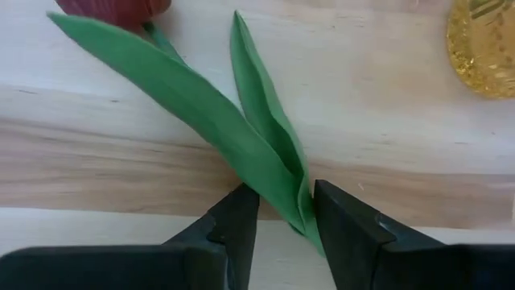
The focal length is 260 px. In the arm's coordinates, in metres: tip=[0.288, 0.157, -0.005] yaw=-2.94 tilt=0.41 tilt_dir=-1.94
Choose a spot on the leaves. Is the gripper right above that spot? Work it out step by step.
Leaves: at (299, 201)
Spot straight below the gripper: (284, 193)
Error right in the image ≈ 0.005 m
Error up in the image ≈ -0.003 m
Image right, in the arm's axes = (cos(yaw), sin(yaw)) = (cos(-2.94), sin(-2.94)) = (-0.980, -0.200)
Image up, in the arm's axes = (-sin(yaw), cos(yaw)) = (0.200, -0.980)
Move = error right × image right + error up × image up = 0.005 × (-0.980, -0.200) + (-0.003) × (0.200, -0.980) = (-0.005, 0.002) m
Target = tip + move = (0.288, 0.157) + (-0.005, 0.002) = (0.283, 0.159) m
Length of the move = √((-0.005)² + 0.002²) = 0.005 m
Lined up (within 0.02 m)? 0.005 < 0.02, so yes
